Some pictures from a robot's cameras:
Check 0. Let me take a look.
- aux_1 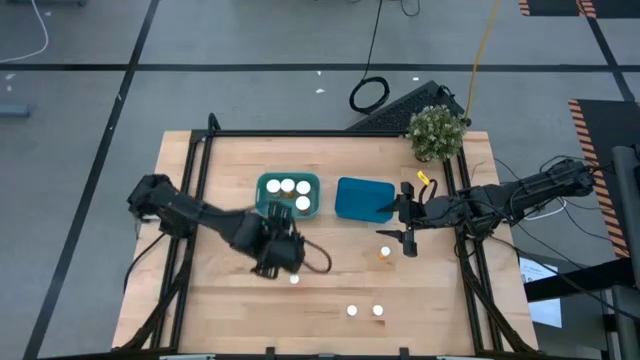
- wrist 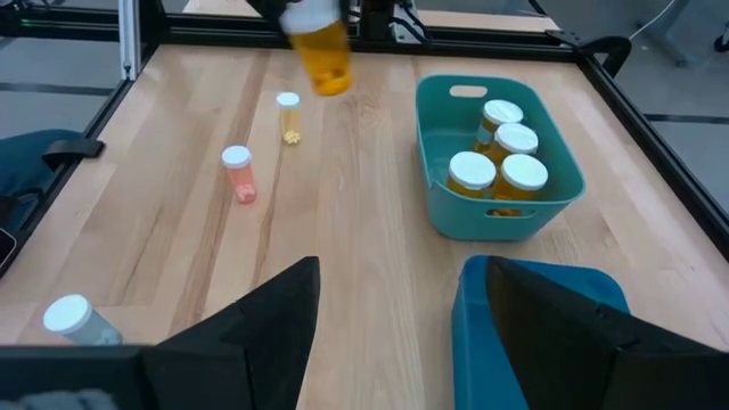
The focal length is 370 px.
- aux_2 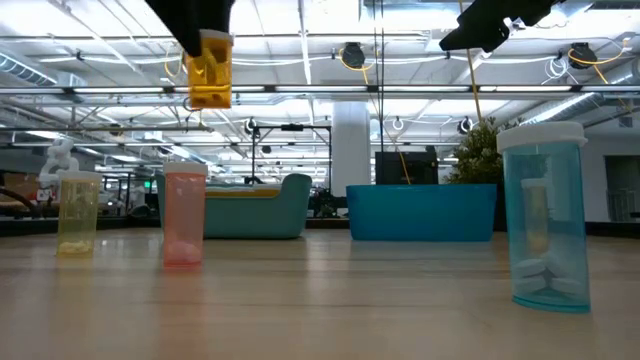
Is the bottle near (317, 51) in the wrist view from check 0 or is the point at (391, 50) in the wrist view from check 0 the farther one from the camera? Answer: The point at (391, 50) in the wrist view from check 0
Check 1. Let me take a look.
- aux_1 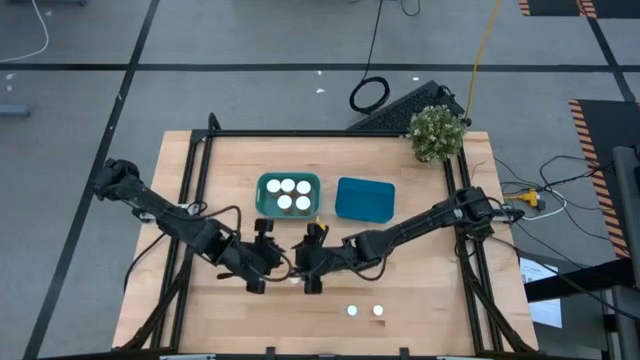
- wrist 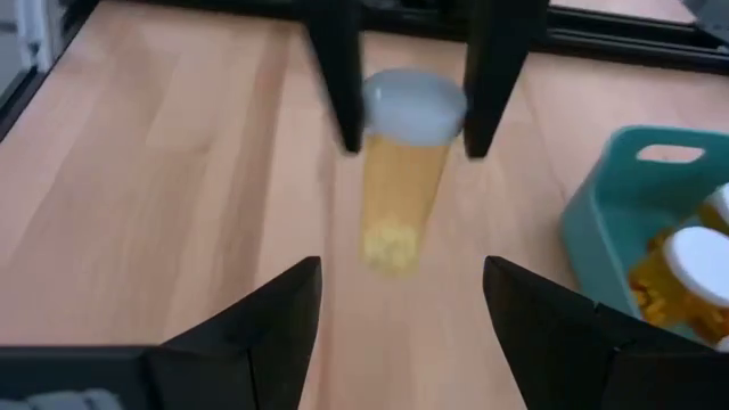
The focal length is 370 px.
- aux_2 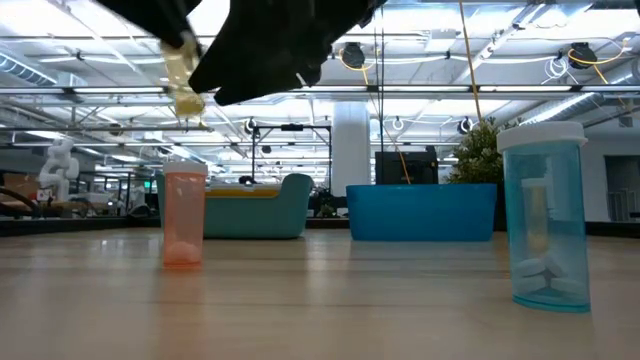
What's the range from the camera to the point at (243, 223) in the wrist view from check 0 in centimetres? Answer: 38.1cm
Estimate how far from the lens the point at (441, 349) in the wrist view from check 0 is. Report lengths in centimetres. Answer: 31.2cm
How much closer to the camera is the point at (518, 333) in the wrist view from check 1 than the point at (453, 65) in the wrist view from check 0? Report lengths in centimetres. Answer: 53.6cm
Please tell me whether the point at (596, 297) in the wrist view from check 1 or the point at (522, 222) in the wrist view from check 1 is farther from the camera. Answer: The point at (522, 222) in the wrist view from check 1
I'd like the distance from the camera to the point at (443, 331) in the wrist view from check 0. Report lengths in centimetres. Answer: 32.2cm
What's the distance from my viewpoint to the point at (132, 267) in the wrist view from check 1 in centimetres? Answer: 21.9cm
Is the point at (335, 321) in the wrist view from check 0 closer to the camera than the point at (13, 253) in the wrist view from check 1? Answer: No
